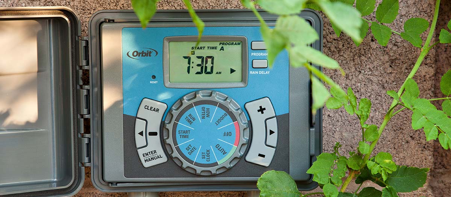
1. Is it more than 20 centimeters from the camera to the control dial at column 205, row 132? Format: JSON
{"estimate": true}
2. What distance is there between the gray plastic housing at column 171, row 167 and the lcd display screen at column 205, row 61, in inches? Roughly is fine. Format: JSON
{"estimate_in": 5}
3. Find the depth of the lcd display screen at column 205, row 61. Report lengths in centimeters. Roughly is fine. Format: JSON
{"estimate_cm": 45}
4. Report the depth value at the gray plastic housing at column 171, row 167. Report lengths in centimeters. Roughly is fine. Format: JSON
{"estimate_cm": 46}
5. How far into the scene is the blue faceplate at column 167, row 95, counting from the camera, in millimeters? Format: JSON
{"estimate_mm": 454}
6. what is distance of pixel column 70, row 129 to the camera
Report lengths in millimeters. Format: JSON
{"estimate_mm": 468}
